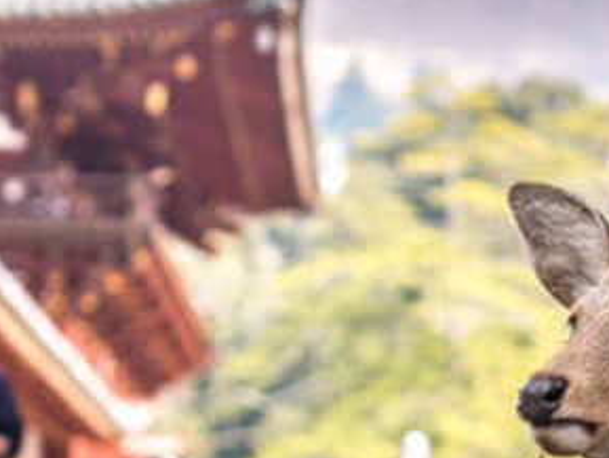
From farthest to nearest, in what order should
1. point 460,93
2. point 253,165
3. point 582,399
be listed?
point 460,93, point 253,165, point 582,399

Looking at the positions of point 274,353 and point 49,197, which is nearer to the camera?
point 49,197

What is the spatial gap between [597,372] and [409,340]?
4274 cm

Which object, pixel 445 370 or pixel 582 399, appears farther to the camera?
pixel 445 370

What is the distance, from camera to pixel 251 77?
96.8ft

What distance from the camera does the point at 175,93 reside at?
30104 millimetres

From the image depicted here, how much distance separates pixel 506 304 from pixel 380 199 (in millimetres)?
33365

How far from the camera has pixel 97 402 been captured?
2835cm

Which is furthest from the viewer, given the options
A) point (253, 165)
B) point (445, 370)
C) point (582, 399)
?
point (445, 370)

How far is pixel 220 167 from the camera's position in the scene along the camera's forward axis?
34354 mm

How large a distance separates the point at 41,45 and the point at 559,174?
1888cm

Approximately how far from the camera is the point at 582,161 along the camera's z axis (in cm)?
4523

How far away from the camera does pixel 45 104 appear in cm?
2845

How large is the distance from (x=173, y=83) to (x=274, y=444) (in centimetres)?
1533

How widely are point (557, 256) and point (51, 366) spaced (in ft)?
67.8

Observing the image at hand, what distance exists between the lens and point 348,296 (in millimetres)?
47876

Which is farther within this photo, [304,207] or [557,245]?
[304,207]

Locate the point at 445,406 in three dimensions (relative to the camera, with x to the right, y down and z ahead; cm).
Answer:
(215, 269, 4021)

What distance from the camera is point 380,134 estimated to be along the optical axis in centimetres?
7915

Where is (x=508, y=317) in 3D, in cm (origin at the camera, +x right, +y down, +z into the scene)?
(332, 144, 4285)

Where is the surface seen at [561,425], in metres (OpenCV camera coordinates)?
(0.36, 0.27, 3.70)

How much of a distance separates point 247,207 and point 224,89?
6.89 meters

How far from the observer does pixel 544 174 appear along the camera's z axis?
45.2m
